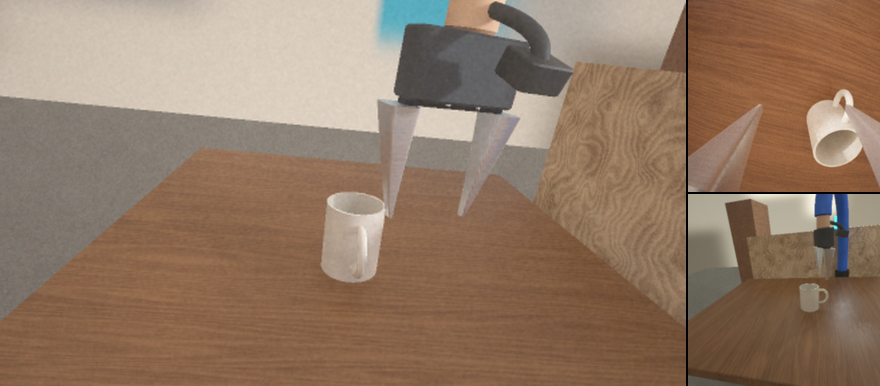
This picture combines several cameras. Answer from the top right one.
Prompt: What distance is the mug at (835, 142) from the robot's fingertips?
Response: 13.9 cm.

